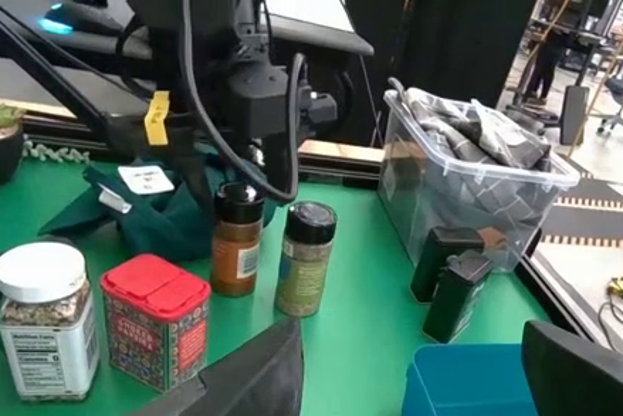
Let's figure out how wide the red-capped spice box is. 71 mm
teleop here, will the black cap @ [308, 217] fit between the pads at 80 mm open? yes
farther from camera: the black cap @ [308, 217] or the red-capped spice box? the black cap
